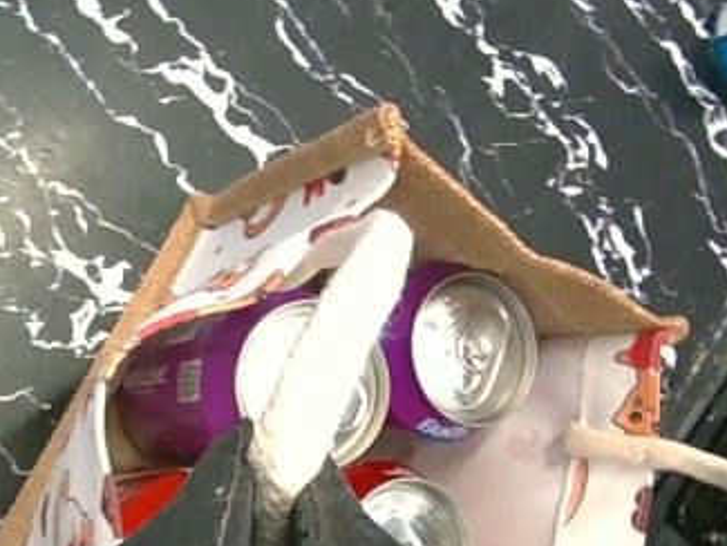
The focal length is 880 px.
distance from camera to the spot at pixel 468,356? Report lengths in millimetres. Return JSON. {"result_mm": 305}
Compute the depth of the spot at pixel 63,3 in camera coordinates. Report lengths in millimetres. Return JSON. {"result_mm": 366}
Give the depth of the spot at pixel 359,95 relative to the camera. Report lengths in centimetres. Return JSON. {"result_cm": 44}
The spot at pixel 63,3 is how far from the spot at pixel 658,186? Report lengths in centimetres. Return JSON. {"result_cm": 36}
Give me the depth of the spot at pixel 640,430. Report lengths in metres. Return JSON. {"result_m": 0.31}
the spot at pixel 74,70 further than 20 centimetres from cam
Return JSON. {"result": true}
